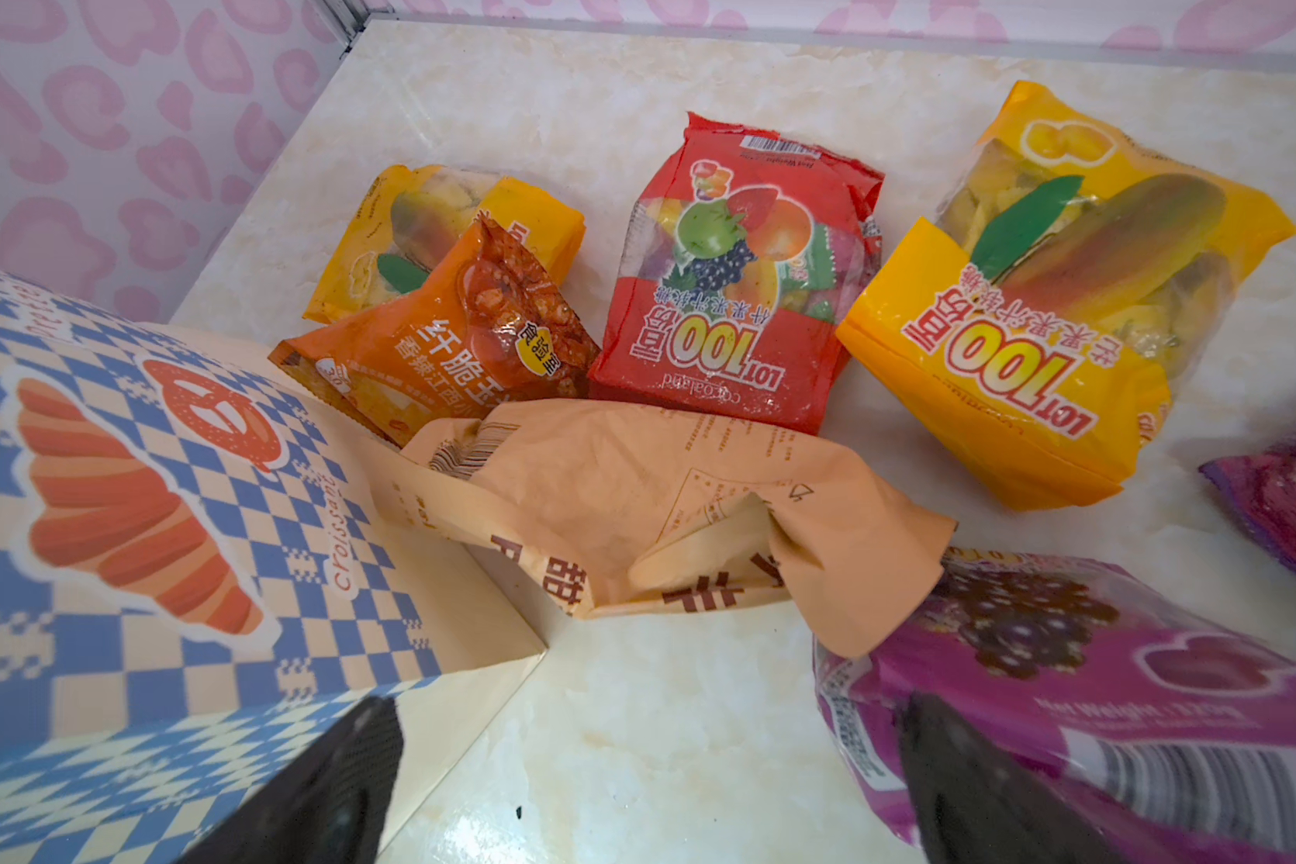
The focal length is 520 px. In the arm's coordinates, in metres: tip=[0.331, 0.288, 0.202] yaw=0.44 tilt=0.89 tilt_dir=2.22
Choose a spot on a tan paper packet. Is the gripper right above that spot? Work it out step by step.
Tan paper packet: pixel (651, 509)
Spot straight below the gripper: (732, 682)
Offset right in the image: about -0.019 m
Offset up in the image: about 0.063 m
Image right, in the arm's axes = (cos(yaw), sin(yaw)) = (cos(0.44), sin(0.44)) = (0.905, 0.426)
Image up, in the arm's axes = (-sin(yaw), cos(yaw)) = (-0.426, 0.905)
Move = offset right * image right + offset up * image up = -0.019 * (0.905, 0.426) + 0.063 * (-0.426, 0.905) = (-0.044, 0.049) m
New position = tip + move = (0.331, 0.288) + (-0.044, 0.049) = (0.287, 0.337) m
Distance to move = sqrt((-0.044)^2 + 0.049^2) = 0.066 m
Lined up (within 0.02 m)? 0.066 >= 0.02, so no
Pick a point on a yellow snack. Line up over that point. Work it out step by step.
Yellow snack: pixel (1034, 318)
Spot straight below the gripper: (732, 682)
Offset right in the image: about 0.143 m
Offset up in the image: about 0.134 m
Image right, in the arm's axes = (cos(yaw), sin(yaw)) = (cos(0.44), sin(0.44)) = (0.905, 0.426)
Image up, in the arm's axes = (-sin(yaw), cos(yaw)) = (-0.426, 0.905)
Move = offset right * image right + offset up * image up = 0.143 * (0.905, 0.426) + 0.134 * (-0.426, 0.905) = (0.072, 0.182) m
New position = tip + move = (0.331, 0.288) + (0.072, 0.182) = (0.403, 0.470) m
Distance to move = sqrt(0.072^2 + 0.182^2) = 0.196 m
Lined up before moving (within 0.02 m)? 0.196 >= 0.02, so no
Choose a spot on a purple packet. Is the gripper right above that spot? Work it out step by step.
Purple packet: pixel (1210, 748)
Spot straight below the gripper: (732, 682)
Offset right in the image: about 0.115 m
Offset up in the image: about -0.008 m
Image right, in the arm's axes = (cos(yaw), sin(yaw)) = (cos(0.44), sin(0.44)) = (0.905, 0.426)
Image up, in the arm's axes = (-sin(yaw), cos(yaw)) = (-0.426, 0.905)
Move = offset right * image right + offset up * image up = 0.115 * (0.905, 0.426) + (-0.008) * (-0.426, 0.905) = (0.107, 0.042) m
New position = tip + move = (0.331, 0.288) + (0.107, 0.042) = (0.438, 0.330) m
Distance to move = sqrt(0.107^2 + 0.042^2) = 0.115 m
Lined up (within 0.02 m)? 0.115 >= 0.02, so no
